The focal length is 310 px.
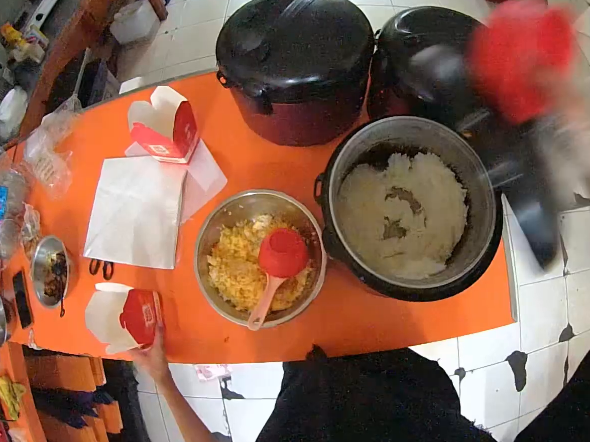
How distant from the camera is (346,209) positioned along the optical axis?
0.47m

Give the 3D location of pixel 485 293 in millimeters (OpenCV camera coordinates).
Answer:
(380, 146, 523)

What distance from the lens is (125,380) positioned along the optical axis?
1275 mm

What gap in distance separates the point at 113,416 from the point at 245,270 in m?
1.29

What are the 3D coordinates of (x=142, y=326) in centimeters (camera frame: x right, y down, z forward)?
(-27.7, 17.9, 47.5)

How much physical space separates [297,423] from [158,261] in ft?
1.45

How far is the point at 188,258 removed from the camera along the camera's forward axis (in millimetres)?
596

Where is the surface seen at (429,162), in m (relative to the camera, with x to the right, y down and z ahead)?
(0.227, -0.103, 0.487)

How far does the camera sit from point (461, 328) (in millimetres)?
530

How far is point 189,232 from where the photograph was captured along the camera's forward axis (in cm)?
60.7

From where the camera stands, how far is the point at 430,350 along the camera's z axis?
128.8cm

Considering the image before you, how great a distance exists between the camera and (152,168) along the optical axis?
0.64 m

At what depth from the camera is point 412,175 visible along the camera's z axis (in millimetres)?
495

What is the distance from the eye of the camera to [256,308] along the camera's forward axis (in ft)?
1.68
